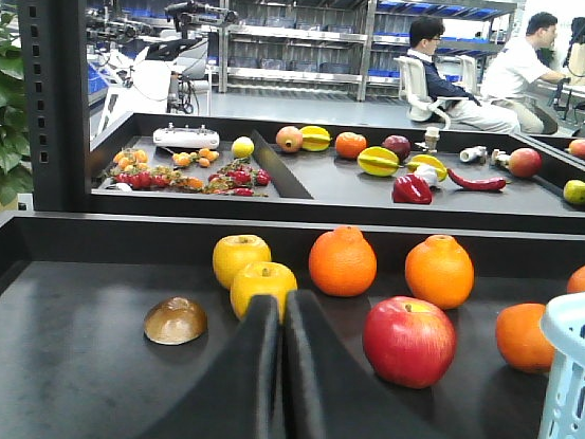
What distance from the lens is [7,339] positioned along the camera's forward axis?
57.2 centimetres

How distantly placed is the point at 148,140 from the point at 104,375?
1.029 meters

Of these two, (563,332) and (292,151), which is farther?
(292,151)

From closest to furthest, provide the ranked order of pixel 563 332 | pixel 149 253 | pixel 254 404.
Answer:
pixel 254 404 < pixel 563 332 < pixel 149 253

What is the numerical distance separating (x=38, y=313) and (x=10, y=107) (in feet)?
5.444

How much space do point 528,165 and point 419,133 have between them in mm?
313

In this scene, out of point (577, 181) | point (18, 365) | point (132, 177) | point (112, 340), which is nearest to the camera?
point (18, 365)

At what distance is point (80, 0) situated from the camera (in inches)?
28.42

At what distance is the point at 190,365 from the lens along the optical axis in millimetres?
566

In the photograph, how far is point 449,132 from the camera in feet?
5.346

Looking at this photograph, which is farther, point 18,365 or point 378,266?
point 378,266

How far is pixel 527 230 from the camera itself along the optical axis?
952 millimetres

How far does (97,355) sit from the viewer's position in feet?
1.848

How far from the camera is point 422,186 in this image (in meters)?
1.090

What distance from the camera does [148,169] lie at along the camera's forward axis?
1.148 meters

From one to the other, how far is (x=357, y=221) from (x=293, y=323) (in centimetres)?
81.5

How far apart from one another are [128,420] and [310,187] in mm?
788

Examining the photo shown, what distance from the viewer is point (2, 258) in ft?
2.296

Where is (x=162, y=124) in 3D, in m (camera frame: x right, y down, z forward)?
(-0.377, -0.276, 1.504)

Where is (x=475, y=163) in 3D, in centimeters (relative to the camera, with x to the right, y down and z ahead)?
(53.2, -16.4, 154.8)

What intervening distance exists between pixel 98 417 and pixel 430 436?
0.478 metres

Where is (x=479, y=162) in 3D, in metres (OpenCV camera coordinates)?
(0.547, -0.168, 1.556)

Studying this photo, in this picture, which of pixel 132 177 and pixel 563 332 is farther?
pixel 132 177
